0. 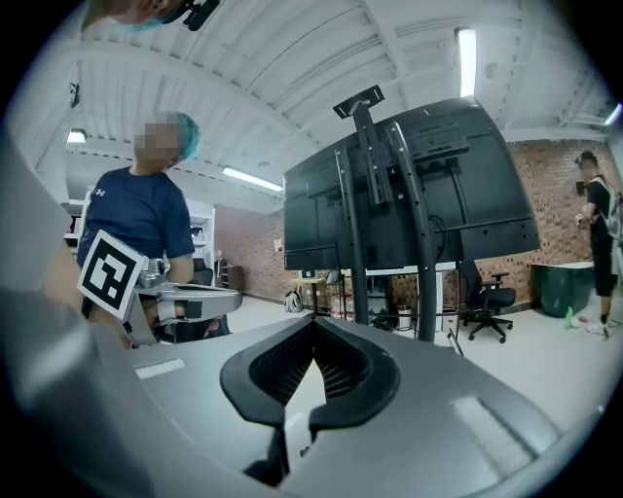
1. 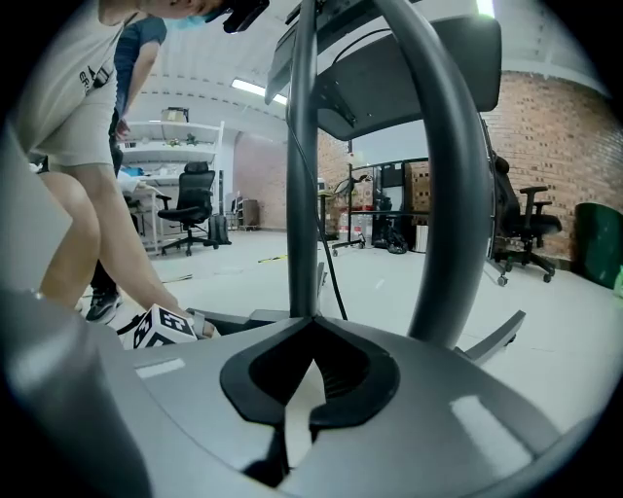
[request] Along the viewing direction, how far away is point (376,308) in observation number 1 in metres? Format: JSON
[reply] {"estimate_m": 0.48}
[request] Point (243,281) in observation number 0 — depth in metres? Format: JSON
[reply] {"estimate_m": 4.50}
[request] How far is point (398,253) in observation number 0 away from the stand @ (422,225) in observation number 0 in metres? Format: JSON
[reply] {"estimate_m": 0.14}
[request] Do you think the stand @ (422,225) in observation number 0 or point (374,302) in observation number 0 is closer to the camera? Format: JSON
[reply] {"estimate": "stand @ (422,225) in observation number 0"}
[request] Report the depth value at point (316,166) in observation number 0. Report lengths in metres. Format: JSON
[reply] {"estimate_m": 0.77}
